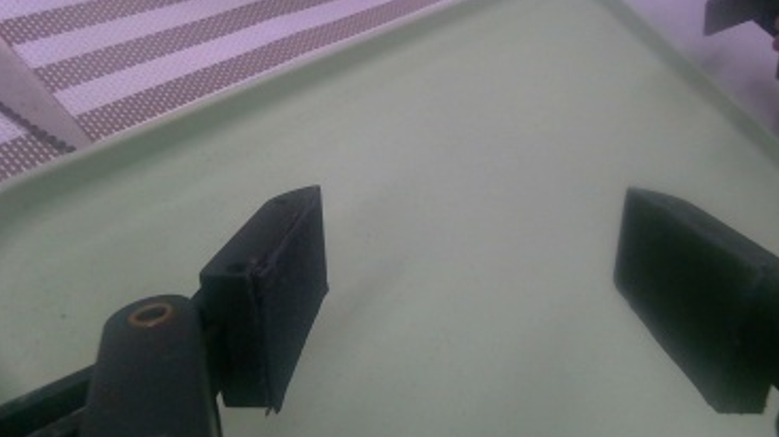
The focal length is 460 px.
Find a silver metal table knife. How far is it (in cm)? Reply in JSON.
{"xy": [7, 79], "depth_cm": 14.5}
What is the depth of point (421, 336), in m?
0.151
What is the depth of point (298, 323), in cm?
8.7
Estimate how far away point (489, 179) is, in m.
0.198
